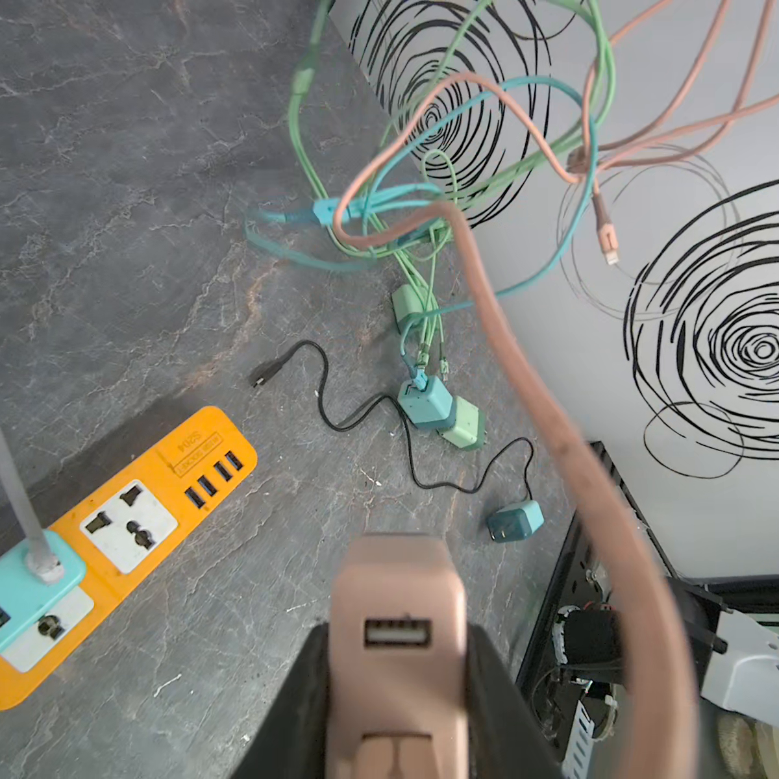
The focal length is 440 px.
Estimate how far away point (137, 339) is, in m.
0.29
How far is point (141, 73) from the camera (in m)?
0.35
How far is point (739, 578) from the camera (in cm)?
67.0
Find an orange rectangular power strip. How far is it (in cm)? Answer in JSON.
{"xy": [145, 509], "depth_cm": 23.6}
